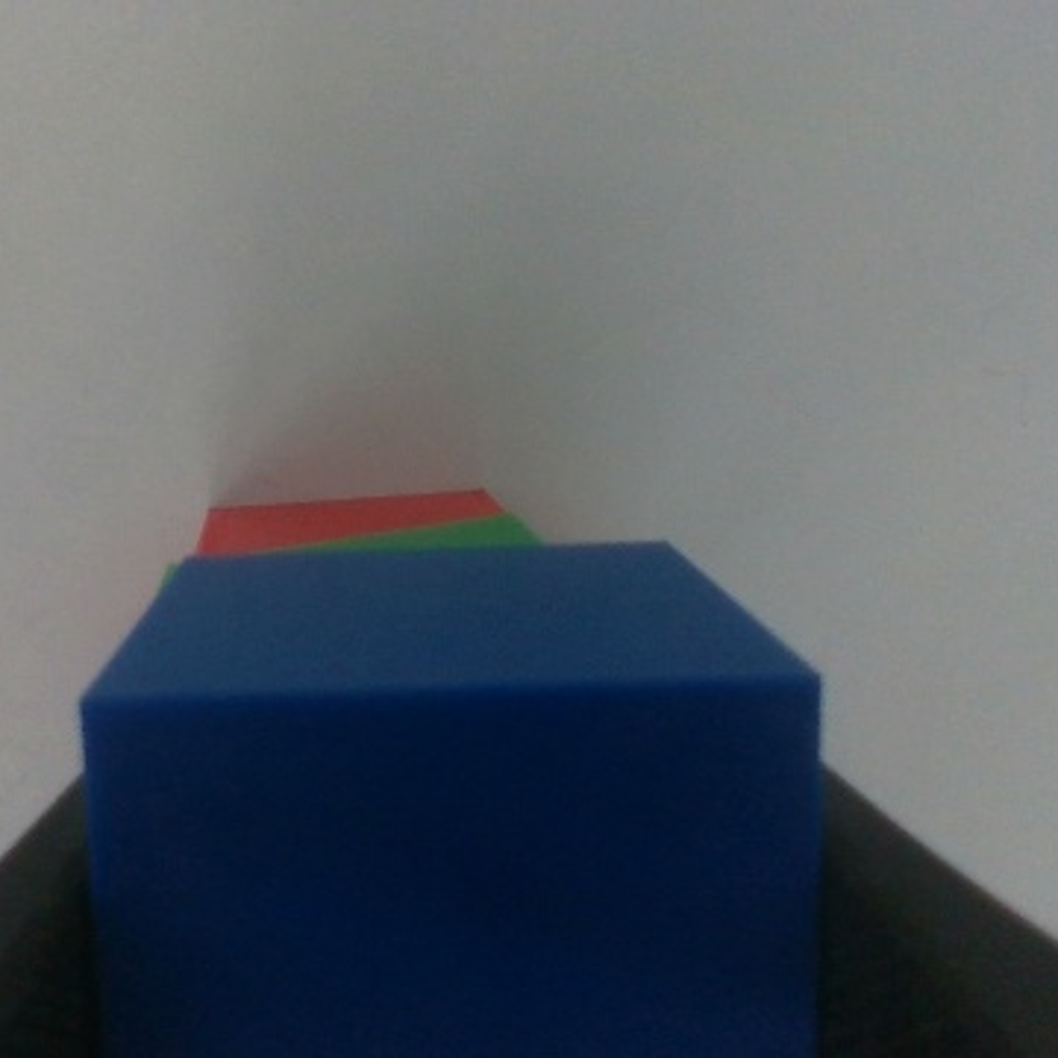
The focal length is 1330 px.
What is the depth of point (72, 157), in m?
0.223
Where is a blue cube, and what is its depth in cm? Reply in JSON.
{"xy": [454, 794], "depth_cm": 9.5}
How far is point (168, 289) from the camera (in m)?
0.228
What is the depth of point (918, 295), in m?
0.247
